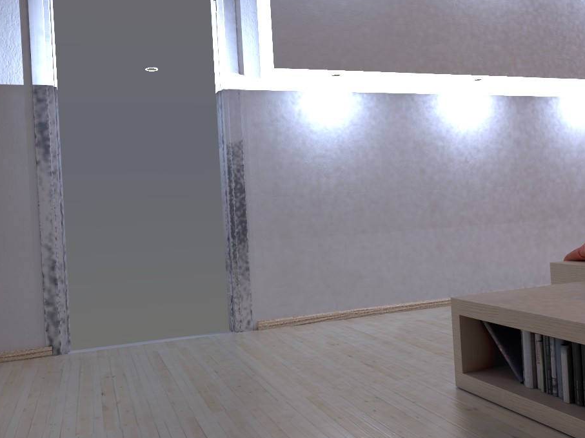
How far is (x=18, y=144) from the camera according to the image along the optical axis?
272cm

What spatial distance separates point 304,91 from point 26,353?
6.44 ft

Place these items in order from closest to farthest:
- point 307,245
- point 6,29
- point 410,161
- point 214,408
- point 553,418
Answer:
point 553,418 → point 214,408 → point 6,29 → point 307,245 → point 410,161

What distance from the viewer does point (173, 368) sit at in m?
2.41

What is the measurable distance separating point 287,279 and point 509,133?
1.77m

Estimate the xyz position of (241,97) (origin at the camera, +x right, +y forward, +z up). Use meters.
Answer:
(-0.28, 3.10, 0.66)

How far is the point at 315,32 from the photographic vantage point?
9.88 ft

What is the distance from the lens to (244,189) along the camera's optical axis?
3.09 m

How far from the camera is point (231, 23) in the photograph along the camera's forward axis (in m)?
3.07

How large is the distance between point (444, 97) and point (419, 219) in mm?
780

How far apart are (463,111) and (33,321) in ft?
8.94

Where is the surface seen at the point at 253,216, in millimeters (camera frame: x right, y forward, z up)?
(-214, 3114, 13)

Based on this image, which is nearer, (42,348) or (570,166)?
(42,348)

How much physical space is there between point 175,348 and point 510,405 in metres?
1.63

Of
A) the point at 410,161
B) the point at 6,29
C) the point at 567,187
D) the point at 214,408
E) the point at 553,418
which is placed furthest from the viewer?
the point at 567,187

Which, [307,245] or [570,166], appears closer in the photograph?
[307,245]

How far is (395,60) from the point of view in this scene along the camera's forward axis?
125 inches

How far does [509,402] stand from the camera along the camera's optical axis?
170 cm

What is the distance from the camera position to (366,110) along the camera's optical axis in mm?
3357

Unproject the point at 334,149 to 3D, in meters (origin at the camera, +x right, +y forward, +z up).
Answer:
(0.24, 3.28, 0.40)

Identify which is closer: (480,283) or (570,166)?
(480,283)

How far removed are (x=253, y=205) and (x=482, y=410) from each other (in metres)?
1.72

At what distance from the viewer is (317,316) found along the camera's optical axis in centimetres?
322
